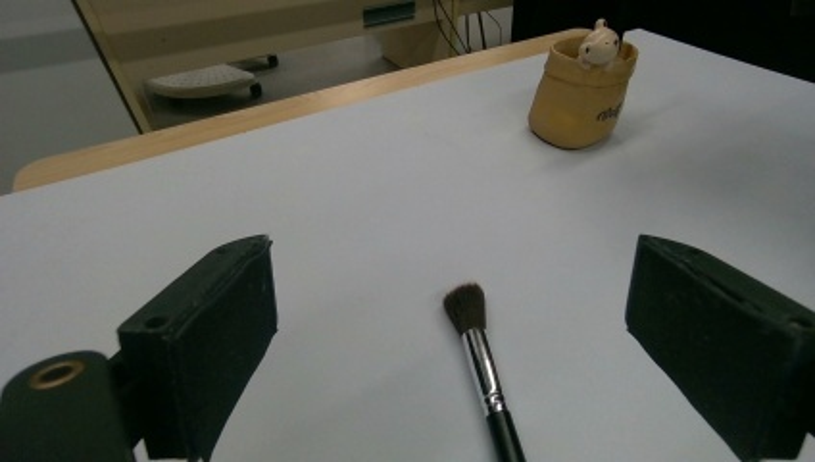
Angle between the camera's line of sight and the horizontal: 42 deg
